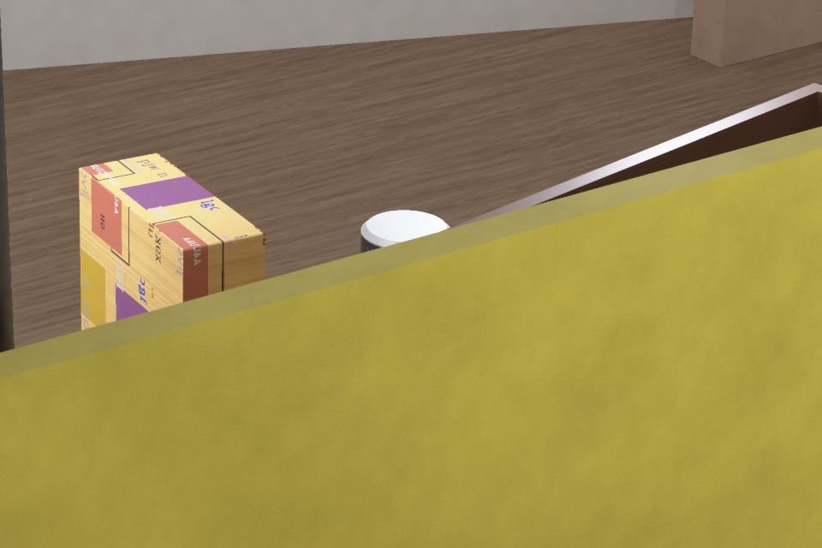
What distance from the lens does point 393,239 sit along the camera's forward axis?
2.123 m

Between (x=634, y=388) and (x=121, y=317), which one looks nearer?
(x=634, y=388)

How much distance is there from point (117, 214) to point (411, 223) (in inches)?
11.01

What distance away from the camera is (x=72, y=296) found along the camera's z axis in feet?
14.898

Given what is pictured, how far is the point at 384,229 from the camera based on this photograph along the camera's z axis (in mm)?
2139

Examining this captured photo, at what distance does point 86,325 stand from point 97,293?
0.117ft

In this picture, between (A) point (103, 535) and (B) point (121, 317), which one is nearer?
(A) point (103, 535)

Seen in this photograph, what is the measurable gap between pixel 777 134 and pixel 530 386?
0.992 meters

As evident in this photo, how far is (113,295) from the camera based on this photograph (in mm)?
1978

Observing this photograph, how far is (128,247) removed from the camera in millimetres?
1943

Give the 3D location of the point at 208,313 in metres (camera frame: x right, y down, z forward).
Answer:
(-0.081, 0.016, 1.190)

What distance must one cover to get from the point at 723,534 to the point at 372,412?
0.249 meters

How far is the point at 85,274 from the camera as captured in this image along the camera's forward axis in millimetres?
2013

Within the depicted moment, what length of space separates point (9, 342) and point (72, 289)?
2.831 metres

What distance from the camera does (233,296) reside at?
1.205m

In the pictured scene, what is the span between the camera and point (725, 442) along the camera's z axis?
4.615 feet

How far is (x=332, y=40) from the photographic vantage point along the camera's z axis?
5595mm

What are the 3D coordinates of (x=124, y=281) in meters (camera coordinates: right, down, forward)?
(-0.189, 0.005, 1.958)

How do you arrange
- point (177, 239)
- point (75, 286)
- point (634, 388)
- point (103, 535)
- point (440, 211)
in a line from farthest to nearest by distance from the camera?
point (440, 211) → point (75, 286) → point (177, 239) → point (634, 388) → point (103, 535)

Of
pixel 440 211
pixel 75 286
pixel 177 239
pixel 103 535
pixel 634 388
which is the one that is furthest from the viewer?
pixel 440 211

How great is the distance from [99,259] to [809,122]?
61.0 cm

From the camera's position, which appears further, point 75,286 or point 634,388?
point 75,286

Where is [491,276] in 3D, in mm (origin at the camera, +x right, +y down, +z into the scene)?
(34, 1, 1272)
